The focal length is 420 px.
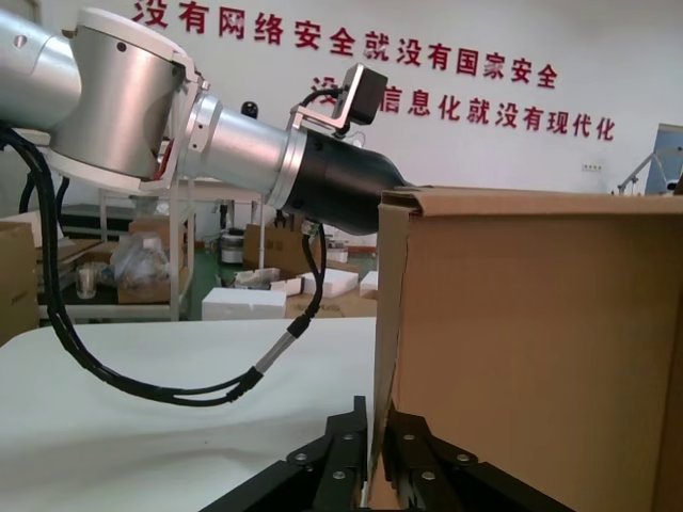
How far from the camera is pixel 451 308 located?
0.626 ft

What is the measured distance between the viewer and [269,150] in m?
0.33

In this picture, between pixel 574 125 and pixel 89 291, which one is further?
pixel 574 125

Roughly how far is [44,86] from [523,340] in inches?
13.28

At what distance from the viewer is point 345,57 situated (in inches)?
169.98

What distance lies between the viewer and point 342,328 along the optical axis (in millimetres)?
751

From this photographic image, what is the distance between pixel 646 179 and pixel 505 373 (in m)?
6.70

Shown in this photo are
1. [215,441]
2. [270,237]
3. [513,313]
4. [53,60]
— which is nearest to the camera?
[513,313]

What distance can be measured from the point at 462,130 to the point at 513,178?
91.5 centimetres

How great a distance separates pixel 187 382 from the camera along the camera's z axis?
543 mm

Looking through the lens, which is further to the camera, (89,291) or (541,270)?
(89,291)

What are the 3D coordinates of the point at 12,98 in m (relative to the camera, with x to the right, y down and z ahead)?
(-0.223, -0.107, 0.278)

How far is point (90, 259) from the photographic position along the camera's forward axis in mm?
1774

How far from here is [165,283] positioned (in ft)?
5.27

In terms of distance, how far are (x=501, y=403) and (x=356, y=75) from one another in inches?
10.60

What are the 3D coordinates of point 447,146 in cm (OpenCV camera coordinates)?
(119.2, -128.5, 479.6)

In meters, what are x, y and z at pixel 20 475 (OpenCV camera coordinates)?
(-0.290, 0.195, 0.371)

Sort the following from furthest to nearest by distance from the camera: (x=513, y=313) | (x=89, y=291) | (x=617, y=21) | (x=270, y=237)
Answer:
1. (x=617, y=21)
2. (x=270, y=237)
3. (x=89, y=291)
4. (x=513, y=313)

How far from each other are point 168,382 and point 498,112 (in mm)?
5096

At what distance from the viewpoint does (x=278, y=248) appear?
2.87m

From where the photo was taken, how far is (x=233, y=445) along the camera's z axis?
1.388ft

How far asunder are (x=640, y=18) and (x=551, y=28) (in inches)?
48.03

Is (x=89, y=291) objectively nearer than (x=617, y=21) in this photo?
Yes
